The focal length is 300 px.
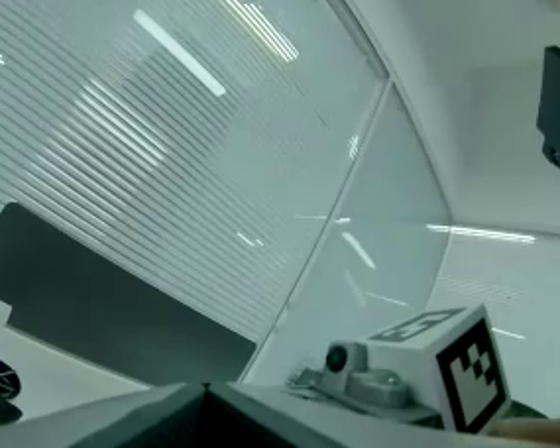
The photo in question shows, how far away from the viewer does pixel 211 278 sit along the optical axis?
0.79 metres

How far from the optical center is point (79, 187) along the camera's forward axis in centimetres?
54.0

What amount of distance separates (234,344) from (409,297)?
1.32 metres

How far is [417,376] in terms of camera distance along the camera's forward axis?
0.13 meters

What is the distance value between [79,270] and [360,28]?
1473 millimetres

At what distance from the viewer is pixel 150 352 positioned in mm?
644

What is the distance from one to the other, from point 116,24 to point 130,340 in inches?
30.30

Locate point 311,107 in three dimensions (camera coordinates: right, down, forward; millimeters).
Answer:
(122, -417, 1056)

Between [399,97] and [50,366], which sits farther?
[399,97]

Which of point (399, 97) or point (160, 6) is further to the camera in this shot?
point (399, 97)

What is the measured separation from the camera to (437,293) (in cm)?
202.8

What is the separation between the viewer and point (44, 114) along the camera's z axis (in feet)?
1.55

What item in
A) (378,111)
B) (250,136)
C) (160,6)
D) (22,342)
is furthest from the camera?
(378,111)

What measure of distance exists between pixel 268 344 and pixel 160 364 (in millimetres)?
399

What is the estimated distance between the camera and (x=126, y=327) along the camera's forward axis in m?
0.60

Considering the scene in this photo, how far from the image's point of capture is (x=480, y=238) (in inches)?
83.88

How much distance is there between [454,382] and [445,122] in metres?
2.27

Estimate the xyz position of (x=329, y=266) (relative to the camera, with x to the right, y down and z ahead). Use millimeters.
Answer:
(191, 161, 1157)

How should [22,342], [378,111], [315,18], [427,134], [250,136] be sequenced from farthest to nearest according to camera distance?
[427,134] → [378,111] → [315,18] → [250,136] → [22,342]

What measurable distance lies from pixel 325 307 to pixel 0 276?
1.07 meters

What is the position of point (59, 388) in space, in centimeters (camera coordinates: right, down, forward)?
(-37.7, 29.6, 38.4)

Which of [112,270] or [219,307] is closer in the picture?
[112,270]

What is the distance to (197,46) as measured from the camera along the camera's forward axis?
72.3 cm
